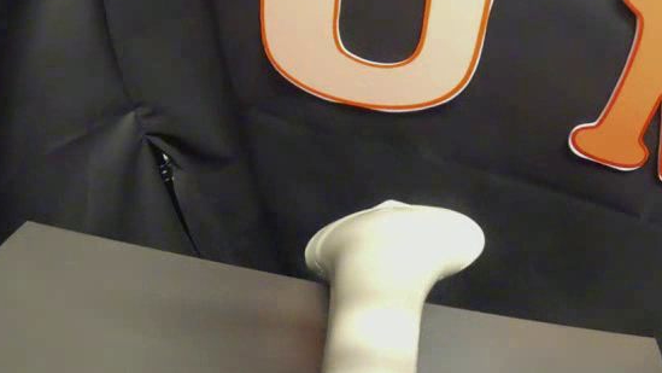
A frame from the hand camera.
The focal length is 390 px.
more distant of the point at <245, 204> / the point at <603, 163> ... the point at <245, 204>
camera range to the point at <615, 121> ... 408 millimetres
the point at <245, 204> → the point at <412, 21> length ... 485 millimetres
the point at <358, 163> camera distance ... 595 millimetres
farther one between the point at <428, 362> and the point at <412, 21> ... the point at <412, 21>
